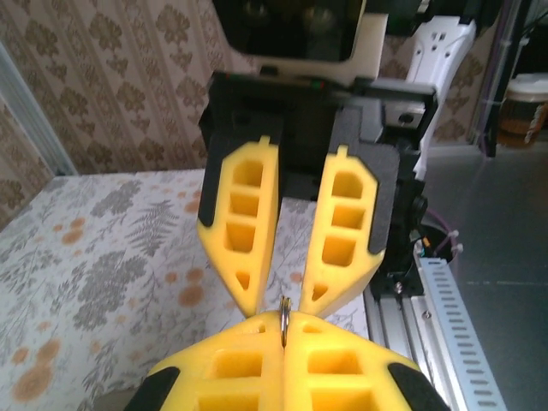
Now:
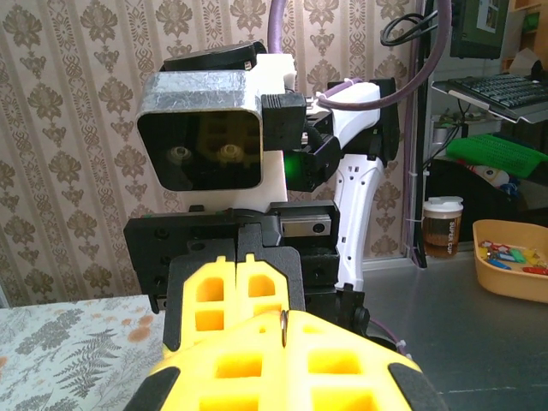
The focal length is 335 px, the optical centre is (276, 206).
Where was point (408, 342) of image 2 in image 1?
[461, 232]
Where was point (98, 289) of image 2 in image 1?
[153, 163]
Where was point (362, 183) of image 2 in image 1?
[446, 55]
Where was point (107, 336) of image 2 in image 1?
[166, 207]
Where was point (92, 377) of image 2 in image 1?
[156, 240]
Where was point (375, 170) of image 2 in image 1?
[466, 38]
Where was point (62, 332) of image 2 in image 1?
[127, 200]
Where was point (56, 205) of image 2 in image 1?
[103, 75]
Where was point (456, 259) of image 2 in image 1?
[532, 150]
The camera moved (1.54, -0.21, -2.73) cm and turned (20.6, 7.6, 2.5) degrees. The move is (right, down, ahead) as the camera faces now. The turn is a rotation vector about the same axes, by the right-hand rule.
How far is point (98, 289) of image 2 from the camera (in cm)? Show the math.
In image 1: (153, 163)
Lens distortion: small
Corrected for the turn = (153, 163) rotated by (-20.6, -7.6, -2.5) degrees = (97, 293)
Disparity in y = 293 - 289 = 4 px, too small to triangulate
Estimated depth ≈ 81.9 cm
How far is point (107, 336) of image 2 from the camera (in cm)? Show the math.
In image 1: (166, 207)
Lens distortion: small
Corrected for the turn = (166, 207) rotated by (-20.6, -7.6, -2.5) degrees = (106, 344)
Disparity in y = 344 - 336 = 8 px, too small to triangulate
Estimated depth ≈ 62.8 cm
